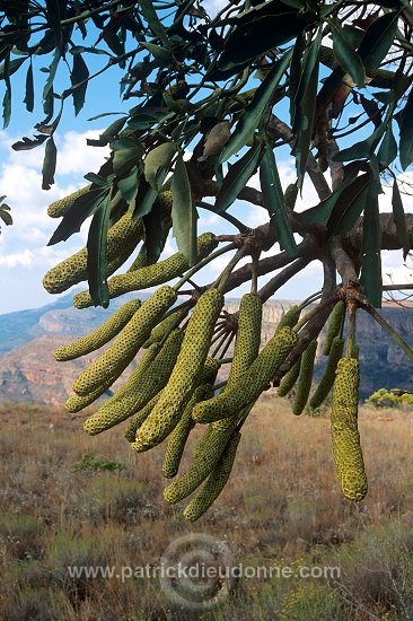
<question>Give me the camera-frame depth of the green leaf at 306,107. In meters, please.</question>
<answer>0.613 meters.</answer>
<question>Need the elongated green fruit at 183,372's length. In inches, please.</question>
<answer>4.7 inches.</answer>
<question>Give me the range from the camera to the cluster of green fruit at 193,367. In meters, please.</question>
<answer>0.633 meters.</answer>
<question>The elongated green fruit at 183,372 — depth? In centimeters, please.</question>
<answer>63.0 centimeters.</answer>
